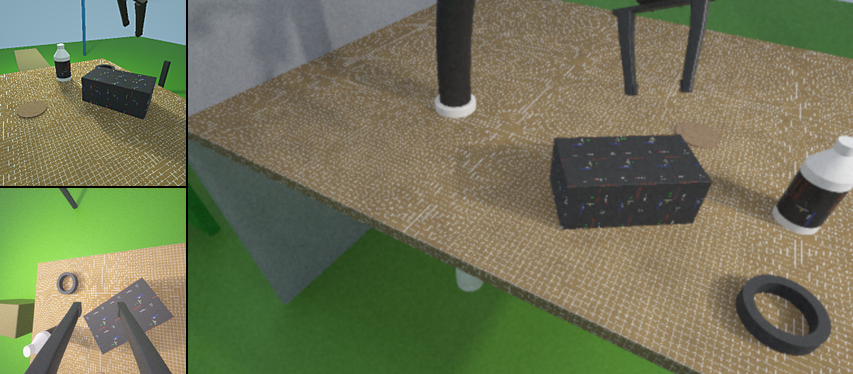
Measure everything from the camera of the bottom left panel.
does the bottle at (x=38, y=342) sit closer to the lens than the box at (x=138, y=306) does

No

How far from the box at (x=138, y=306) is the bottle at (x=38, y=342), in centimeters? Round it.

34

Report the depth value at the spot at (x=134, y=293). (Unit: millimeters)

252

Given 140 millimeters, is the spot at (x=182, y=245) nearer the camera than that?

No

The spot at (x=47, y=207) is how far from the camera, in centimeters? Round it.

163

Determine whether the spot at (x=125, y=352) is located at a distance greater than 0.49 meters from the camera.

No

